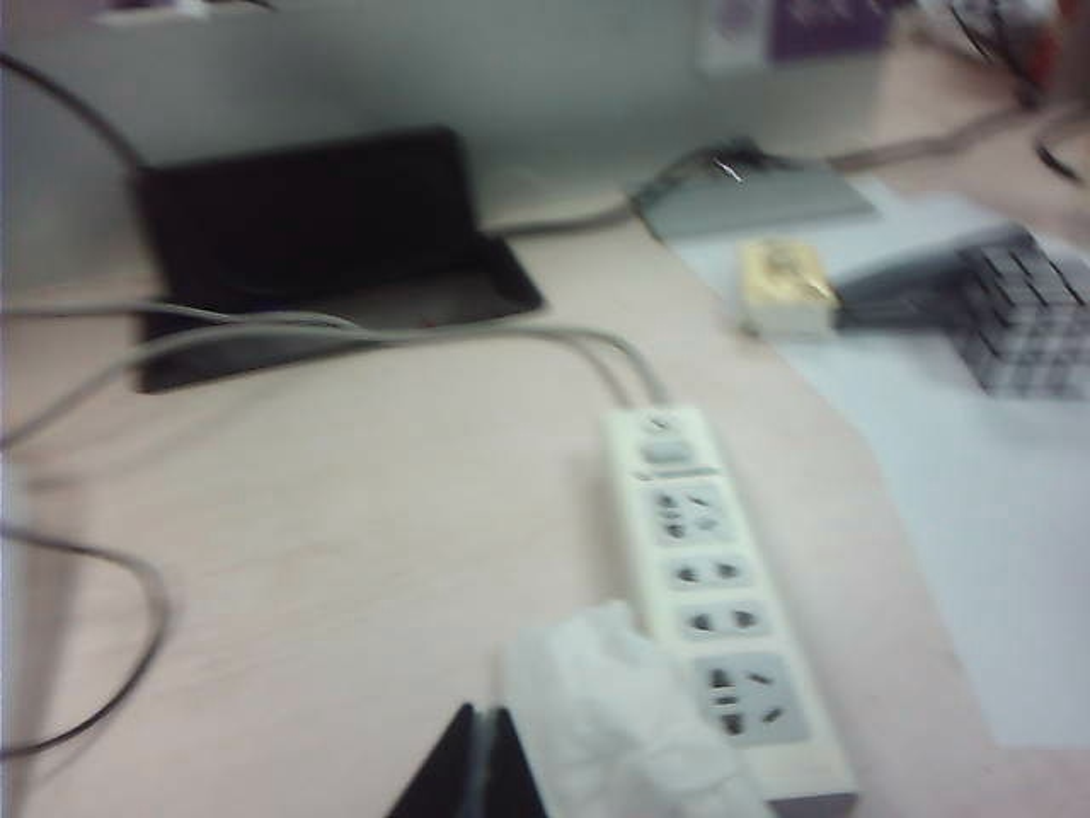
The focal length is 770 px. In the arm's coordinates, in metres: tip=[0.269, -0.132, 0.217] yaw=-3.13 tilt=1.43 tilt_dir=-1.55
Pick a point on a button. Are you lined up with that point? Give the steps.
Button: at (659, 452)
Spot straight below the gripper: below the picture
Gap right in the picture: about 0.045 m
Gap up in the picture: about 0.231 m
Picture right, in the arm's axes = (cos(yaw), sin(yaw)) = (cos(-3.13), sin(-3.13)) = (-1.000, -0.012)
Picture up, in the arm's axes = (-sin(yaw), cos(yaw)) = (0.012, -1.000)
Move = gap right * picture right + gap up * picture up = 0.045 * (-1.000, -0.012) + 0.231 * (0.012, -1.000) = (-0.042, -0.232) m
Target = tip + move = (0.269, -0.132) + (-0.042, -0.232) = (0.227, -0.364) m
Length of the move = sqrt((-0.042)^2 + (-0.232)^2) = 0.236 m
Lined up (within 0.02 m)? 0.236 >= 0.02, so no
